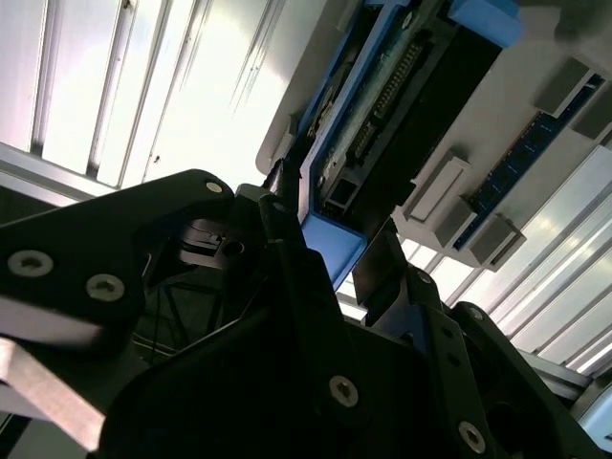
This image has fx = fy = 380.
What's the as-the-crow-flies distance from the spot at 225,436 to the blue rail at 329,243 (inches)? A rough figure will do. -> 3 inches
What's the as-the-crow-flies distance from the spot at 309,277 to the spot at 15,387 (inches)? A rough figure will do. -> 2 inches
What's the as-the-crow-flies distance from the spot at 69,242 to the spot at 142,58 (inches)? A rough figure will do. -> 9 inches
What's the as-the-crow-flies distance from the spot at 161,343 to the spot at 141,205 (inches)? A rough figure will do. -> 59 inches
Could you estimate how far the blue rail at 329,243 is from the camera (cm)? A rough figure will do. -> 12 centimetres
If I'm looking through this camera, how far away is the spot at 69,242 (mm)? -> 68 millimetres
